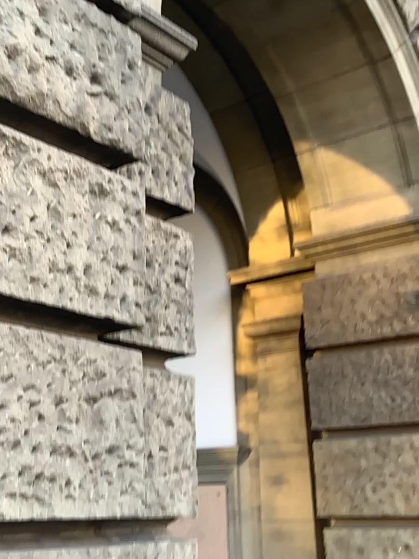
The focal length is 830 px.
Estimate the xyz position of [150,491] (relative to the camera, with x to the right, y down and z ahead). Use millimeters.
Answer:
(-166, 586, 2349)

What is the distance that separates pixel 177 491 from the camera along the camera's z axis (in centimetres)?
258

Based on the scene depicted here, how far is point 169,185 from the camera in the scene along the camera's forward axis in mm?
2818

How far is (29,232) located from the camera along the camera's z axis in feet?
6.74

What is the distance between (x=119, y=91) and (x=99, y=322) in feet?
2.37

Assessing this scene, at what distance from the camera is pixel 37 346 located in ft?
6.65

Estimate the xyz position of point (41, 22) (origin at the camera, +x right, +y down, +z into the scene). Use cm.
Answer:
(-46, -70, 222)

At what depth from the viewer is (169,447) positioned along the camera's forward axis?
8.45 ft

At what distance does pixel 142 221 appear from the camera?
8.25 ft

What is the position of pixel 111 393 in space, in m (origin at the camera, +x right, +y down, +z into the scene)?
(-0.26, 0.30, 2.23)

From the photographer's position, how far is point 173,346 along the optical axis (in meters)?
2.71

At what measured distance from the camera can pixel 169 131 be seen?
114 inches

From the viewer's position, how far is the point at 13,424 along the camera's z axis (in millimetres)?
1925
